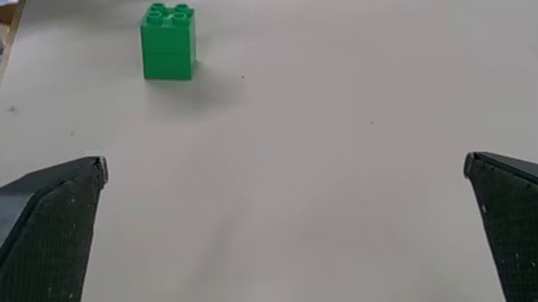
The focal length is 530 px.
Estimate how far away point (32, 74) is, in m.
0.354
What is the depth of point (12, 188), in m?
0.076
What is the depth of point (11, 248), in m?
0.065
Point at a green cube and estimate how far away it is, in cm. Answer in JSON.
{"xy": [169, 39], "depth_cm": 33.3}
